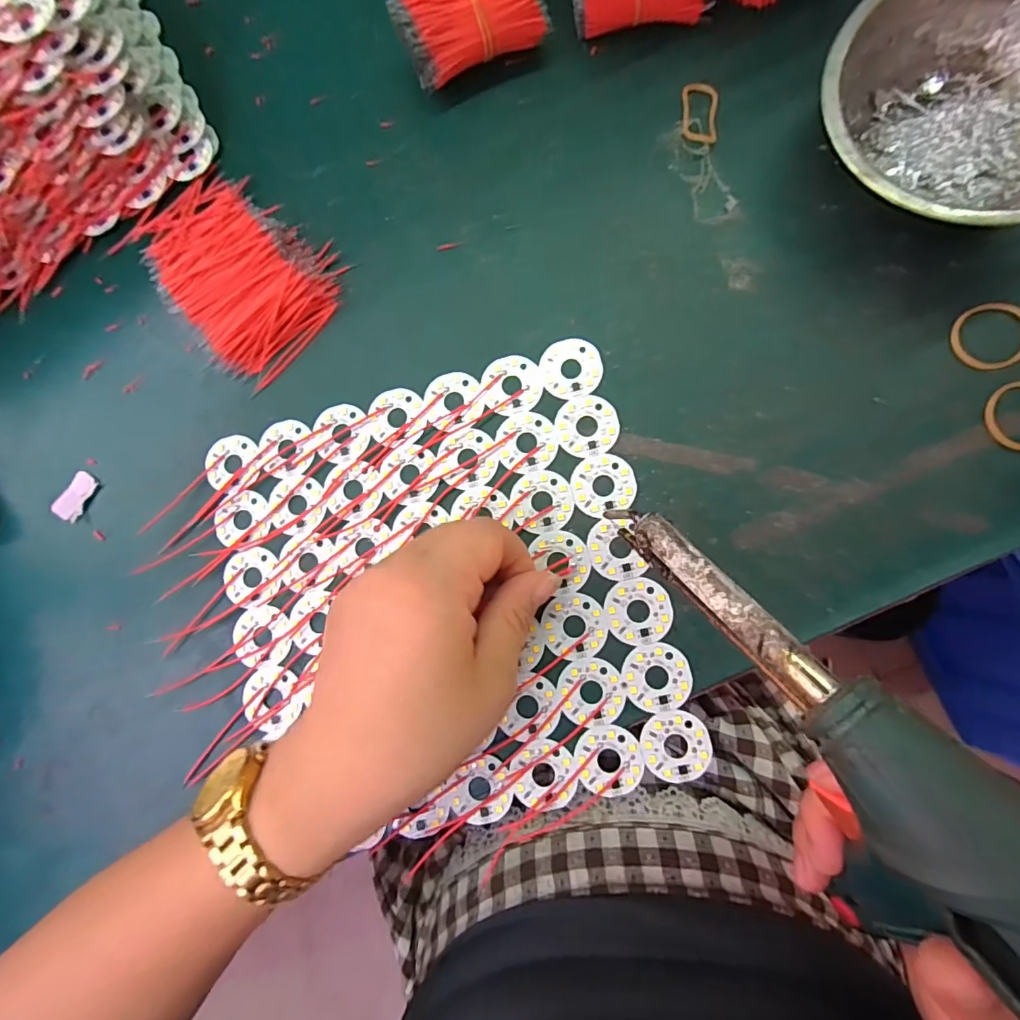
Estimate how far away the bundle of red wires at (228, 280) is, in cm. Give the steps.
Opposite edges: (145, 214), (292, 361)
Real size ~ 11.2 cm
Apparent size = sqrt((292 - 145)**2 + (361 - 214)**2) = 208 px
Focal length ~ 490 px
Depth = focal length * real size / apparent size = 490 * 11.2 / 208 = 26.4 cm
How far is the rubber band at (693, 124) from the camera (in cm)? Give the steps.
Opposite edges: (700, 82), (697, 146)
Real size ~ 3.3 cm
Apparent size = sqrt((700 - 697)**2 + (146 - 82)**2) = 64 px
Depth = focal length * real size / apparent size = 490 * 3.3 / 64 = 25.3 cm
